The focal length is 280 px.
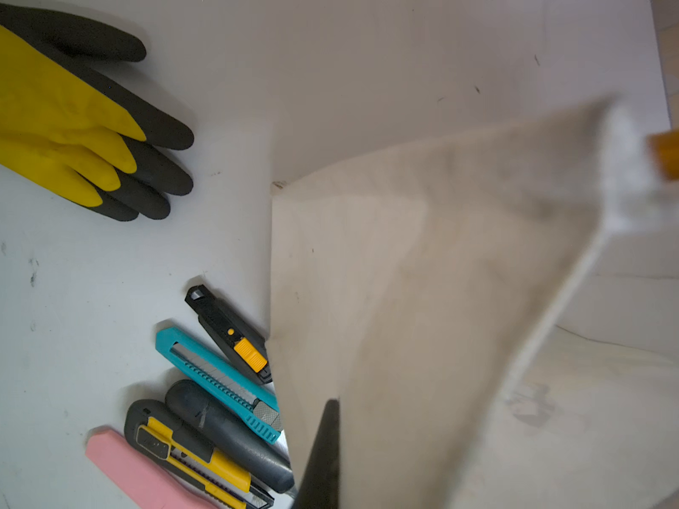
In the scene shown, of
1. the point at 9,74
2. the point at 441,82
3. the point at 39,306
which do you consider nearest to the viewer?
the point at 9,74

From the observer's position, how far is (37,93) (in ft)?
0.69

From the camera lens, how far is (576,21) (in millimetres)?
360

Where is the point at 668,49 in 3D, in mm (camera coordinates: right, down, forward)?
(519, -303, 434)

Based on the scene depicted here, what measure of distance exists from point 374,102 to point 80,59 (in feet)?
0.83

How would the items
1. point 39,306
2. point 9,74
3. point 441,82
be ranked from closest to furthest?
point 9,74 < point 39,306 < point 441,82

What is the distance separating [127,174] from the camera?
228 millimetres

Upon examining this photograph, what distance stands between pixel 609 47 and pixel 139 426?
676 mm

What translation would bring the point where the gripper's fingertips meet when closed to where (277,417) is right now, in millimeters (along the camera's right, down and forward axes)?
(-60, 93, 174)

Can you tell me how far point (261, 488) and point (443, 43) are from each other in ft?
1.55

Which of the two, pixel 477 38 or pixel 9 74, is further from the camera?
pixel 477 38

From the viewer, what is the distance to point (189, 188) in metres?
0.25

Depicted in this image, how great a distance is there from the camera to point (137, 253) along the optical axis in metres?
0.25

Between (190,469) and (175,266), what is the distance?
166 mm

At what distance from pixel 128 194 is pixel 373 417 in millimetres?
234

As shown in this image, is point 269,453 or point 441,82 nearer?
point 269,453

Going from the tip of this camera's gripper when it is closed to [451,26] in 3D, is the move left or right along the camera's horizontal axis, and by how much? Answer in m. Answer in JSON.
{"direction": "right", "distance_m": 0.124}

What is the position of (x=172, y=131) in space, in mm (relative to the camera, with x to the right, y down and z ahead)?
(-134, -93, 232)

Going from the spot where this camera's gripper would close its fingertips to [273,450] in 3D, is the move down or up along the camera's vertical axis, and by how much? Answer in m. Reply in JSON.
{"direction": "down", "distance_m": 0.126}

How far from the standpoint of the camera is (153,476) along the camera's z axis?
25.0 cm

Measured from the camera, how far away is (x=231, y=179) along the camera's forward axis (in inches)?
10.46

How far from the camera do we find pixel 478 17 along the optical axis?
325 mm

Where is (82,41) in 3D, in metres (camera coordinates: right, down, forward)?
(-0.192, -0.150, 0.217)

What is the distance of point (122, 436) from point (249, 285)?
0.526ft

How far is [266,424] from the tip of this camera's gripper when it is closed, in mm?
212

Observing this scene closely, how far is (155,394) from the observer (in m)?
0.26
